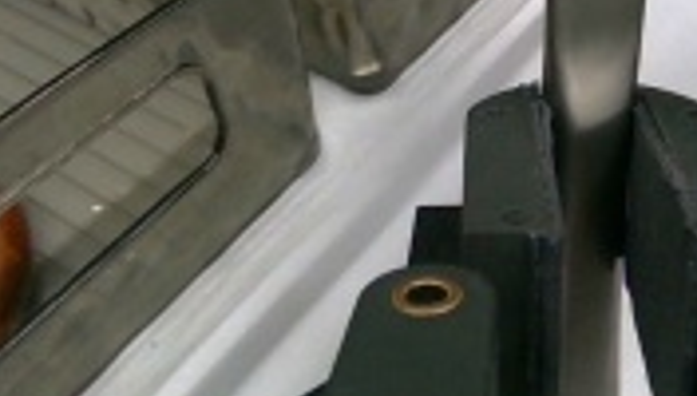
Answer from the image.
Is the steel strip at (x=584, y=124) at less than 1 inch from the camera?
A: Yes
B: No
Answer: B
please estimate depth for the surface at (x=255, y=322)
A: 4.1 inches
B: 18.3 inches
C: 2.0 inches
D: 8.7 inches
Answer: D
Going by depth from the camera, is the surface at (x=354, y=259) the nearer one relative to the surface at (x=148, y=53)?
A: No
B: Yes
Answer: A
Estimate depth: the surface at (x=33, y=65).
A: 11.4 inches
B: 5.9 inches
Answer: A
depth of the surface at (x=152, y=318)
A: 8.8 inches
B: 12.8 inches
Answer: A
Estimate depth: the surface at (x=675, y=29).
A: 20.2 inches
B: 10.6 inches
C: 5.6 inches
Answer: B
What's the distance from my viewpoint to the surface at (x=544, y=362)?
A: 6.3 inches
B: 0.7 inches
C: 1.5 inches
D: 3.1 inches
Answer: D
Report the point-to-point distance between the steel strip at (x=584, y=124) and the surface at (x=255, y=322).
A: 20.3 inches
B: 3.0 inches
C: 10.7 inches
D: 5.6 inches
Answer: D
